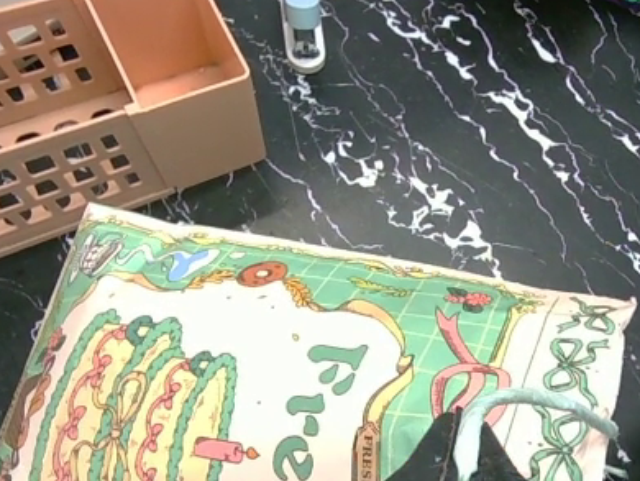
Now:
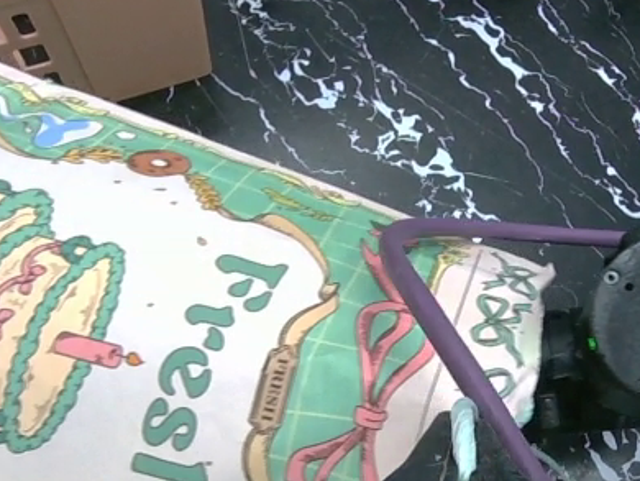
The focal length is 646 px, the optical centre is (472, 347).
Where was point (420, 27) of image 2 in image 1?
[454, 104]
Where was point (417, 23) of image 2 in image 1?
[451, 101]
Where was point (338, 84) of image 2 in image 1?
[378, 163]
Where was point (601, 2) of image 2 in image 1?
[628, 70]
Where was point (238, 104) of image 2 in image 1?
[289, 186]
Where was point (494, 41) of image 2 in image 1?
[523, 114]
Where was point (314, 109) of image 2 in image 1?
[355, 187]
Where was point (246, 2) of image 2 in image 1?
[297, 90]
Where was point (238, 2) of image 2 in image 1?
[290, 90]
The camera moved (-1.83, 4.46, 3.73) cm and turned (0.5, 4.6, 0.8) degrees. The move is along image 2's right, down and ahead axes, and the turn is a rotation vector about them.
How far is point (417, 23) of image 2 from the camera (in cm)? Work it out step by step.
In image 1: (451, 101)
Lens distortion: small
Without the rotation = (451, 101) rotated by (-0.5, -4.6, -0.8) degrees = (396, 107)
Disparity in y = 107 - 23 = 84 px
Pixels from centre = 107 - 347 = -240 px
Depth = (focal length * move down - pixels from centre * move ahead) / disparity = (646 * 4.46 - (-240) * 3.73) / 84 = (2881.16 - (-895.2)) / 84 = 3776.36 / 84 = 45.0 cm
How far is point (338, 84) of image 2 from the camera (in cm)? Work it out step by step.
In image 1: (378, 163)
Lens distortion: small
Without the rotation = (378, 163) rotated by (-0.5, -4.6, -0.8) degrees = (322, 168)
Disparity in y = 168 - 84 = 84 px
Pixels from centre = 168 - 347 = -179 px
Depth = (focal length * move down - pixels from centre * move ahead) / disparity = (646 * 4.46 - (-179) * 3.73) / 84 = (2881.16 - (-667.67)) / 84 = 3548.83 / 84 = 42.2 cm
